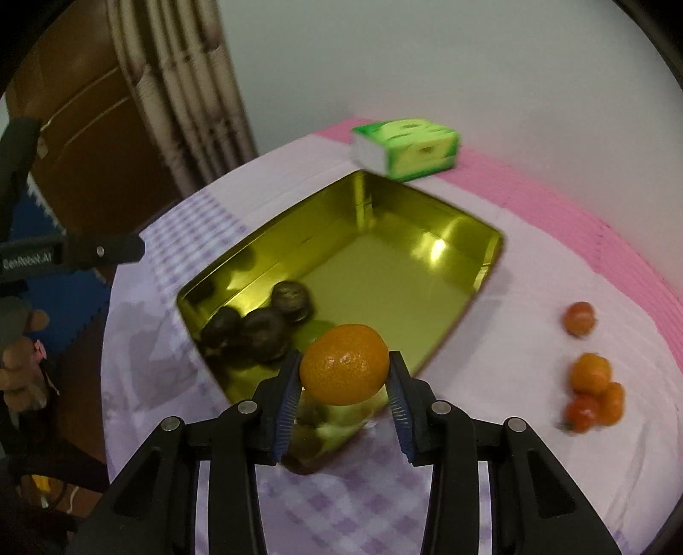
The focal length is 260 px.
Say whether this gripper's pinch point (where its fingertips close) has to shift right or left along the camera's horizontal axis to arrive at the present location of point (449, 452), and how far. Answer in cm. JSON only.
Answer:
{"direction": "right", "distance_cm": 2.7}

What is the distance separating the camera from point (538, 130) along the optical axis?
0.270m

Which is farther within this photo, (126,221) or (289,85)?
(126,221)

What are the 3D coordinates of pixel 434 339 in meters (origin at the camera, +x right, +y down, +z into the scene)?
(0.073, 0.040, 0.196)

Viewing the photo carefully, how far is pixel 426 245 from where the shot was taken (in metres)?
0.255

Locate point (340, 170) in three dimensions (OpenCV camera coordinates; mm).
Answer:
(-2, -178, 370)

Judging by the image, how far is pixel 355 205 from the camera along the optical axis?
0.297 meters

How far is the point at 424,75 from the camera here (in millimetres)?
354

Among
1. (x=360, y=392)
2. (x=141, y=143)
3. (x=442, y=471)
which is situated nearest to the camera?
(x=442, y=471)

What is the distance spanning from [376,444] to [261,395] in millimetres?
111

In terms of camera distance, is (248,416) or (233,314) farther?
(233,314)

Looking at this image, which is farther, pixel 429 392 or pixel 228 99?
pixel 228 99

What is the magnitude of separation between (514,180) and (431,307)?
0.293 metres

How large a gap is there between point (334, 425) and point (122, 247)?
18.5 cm

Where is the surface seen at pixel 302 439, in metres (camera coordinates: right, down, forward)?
(-0.027, 0.104, 0.161)

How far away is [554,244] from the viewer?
0.791 ft

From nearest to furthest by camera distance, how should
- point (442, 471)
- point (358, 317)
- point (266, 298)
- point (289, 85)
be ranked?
point (442, 471), point (358, 317), point (266, 298), point (289, 85)

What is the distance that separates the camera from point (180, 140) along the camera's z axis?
80.7 centimetres

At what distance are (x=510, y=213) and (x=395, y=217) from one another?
0.158 m

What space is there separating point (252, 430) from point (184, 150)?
1.174m

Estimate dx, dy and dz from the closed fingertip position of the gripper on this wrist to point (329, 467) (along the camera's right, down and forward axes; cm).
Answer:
(-0.9, 8.3, 1.9)

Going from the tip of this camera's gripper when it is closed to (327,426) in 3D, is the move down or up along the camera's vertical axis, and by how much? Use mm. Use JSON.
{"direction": "down", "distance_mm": 58}

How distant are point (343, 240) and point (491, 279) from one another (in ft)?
0.507

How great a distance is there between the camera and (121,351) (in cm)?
21.9

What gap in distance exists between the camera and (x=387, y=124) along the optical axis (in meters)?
0.324

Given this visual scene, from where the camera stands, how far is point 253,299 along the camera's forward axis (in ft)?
0.785

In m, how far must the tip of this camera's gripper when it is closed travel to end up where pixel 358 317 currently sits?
0.089
